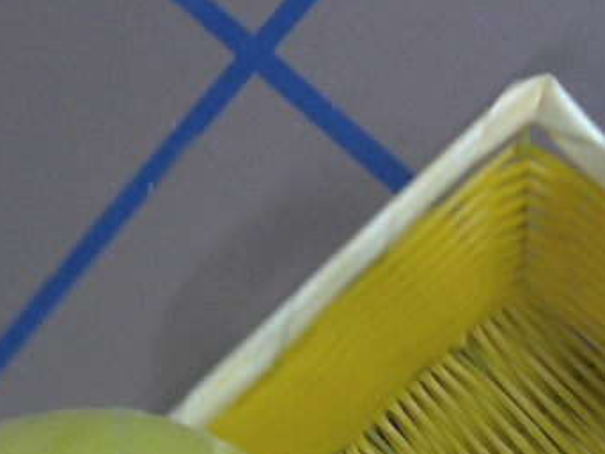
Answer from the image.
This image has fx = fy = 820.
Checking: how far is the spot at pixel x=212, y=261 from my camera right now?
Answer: 33.0 centimeters
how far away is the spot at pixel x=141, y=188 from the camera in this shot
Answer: 34.0 centimeters
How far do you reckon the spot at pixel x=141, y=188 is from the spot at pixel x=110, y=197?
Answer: 1.4 centimeters
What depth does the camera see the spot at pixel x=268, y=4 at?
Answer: 34.4 centimeters
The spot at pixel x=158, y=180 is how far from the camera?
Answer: 34.0 centimeters
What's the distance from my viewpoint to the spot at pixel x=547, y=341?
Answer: 29.9 centimeters
